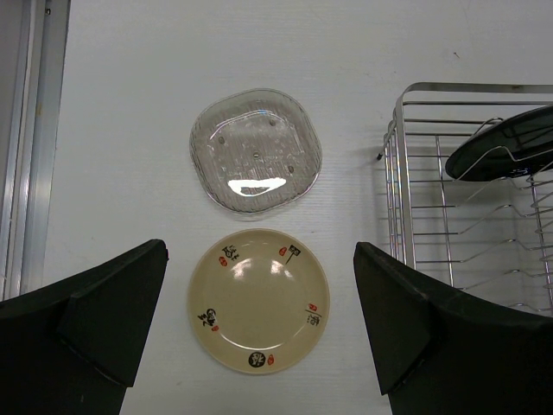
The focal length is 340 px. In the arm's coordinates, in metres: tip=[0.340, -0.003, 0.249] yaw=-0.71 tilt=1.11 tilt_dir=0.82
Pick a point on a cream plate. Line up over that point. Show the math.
Cream plate: at (260, 297)
Going straight down, the gripper lands at: (252, 272)
Offset right in the image ≈ 0.009 m
Offset up in the image ≈ -0.028 m
Image right, in the arm's axes = (cos(yaw), sin(yaw)) = (cos(-0.71), sin(-0.71)) = (0.758, -0.652)
Image up, in the arm's axes = (-sin(yaw), cos(yaw)) = (0.652, 0.758)
Move = offset right × image right + offset up × image up = 0.009 × (0.758, -0.652) + (-0.028) × (0.652, 0.758) = (-0.011, -0.027) m
Target = tip + move = (0.340, -0.003) + (-0.011, -0.027) = (0.329, -0.030) m
Length of the move = √((-0.011)² + (-0.027)²) = 0.029 m
Lined up to begin with (within 0.02 m)? 0.029 ≥ 0.02, so no
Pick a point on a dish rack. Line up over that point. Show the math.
Dish rack: at (479, 237)
Going straight down, the gripper lands at: (252, 272)
Offset right in the image ≈ 0.268 m
Offset up in the image ≈ 0.041 m
Image right, in the arm's axes = (cos(yaw), sin(yaw)) = (cos(-0.71), sin(-0.71)) = (0.758, -0.652)
Image up, in the arm's axes = (-sin(yaw), cos(yaw)) = (0.652, 0.758)
Move = offset right × image right + offset up × image up = 0.268 × (0.758, -0.652) + 0.041 × (0.652, 0.758) = (0.230, -0.144) m
Target = tip + move = (0.340, -0.003) + (0.230, -0.144) = (0.570, -0.147) m
Length of the move = √(0.230² + (-0.144)²) = 0.271 m
Lined up to begin with (within 0.02 m)? 0.271 ≥ 0.02, so no
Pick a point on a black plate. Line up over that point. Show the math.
Black plate: at (524, 134)
Going straight down, the gripper lands at: (252, 272)
Offset right in the image ≈ 0.233 m
Offset up in the image ≈ 0.113 m
Image right, in the arm's axes = (cos(yaw), sin(yaw)) = (cos(-0.71), sin(-0.71)) = (0.758, -0.652)
Image up, in the arm's axes = (-sin(yaw), cos(yaw)) = (0.652, 0.758)
Move = offset right × image right + offset up × image up = 0.233 × (0.758, -0.652) + 0.113 × (0.652, 0.758) = (0.250, -0.066) m
Target = tip + move = (0.340, -0.003) + (0.250, -0.066) = (0.590, -0.069) m
Length of the move = √(0.250² + (-0.066)²) = 0.259 m
Lined up to begin with (within 0.02 m)? 0.259 ≥ 0.02, so no
